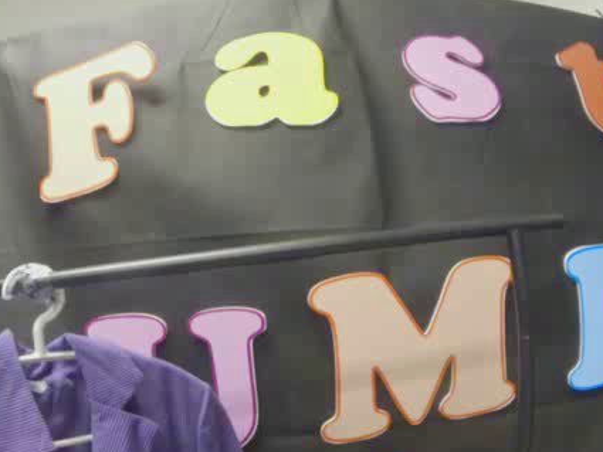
What's the depth of the surface at (368, 60) in this frame (inches)?
About 32.9 in.
What is the direct line distance between the surface at (368, 157) and the surface at (81, 241) (inches)?
About 20.7 in.
Tell me which of the surface at (546, 308) and the surface at (488, 87) sits nearer to the lens.
It looks like the surface at (546, 308) is nearer.
Is the surface at (352, 58) less than 73 in from the camera? Answer yes or no.
yes
